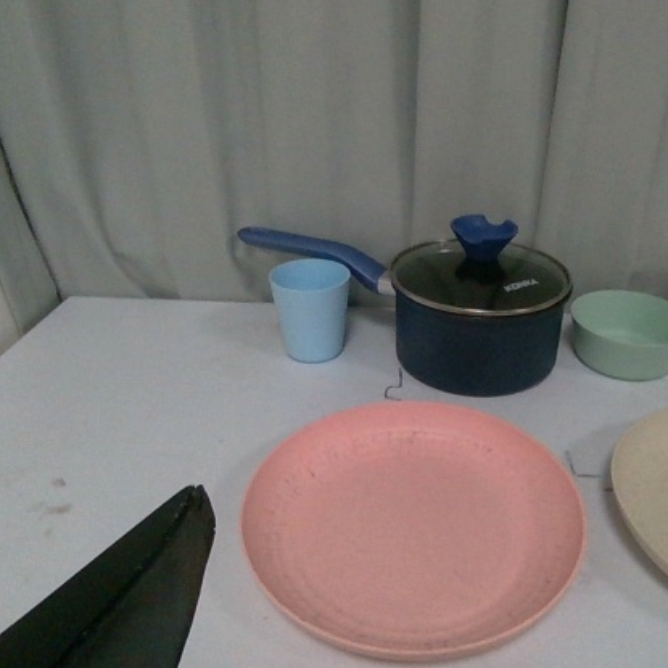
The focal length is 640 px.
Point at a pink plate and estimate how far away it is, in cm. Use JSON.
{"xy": [414, 528], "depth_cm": 43.9}
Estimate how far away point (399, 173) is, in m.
0.626
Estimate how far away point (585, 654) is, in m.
0.365
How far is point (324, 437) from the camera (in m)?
0.495
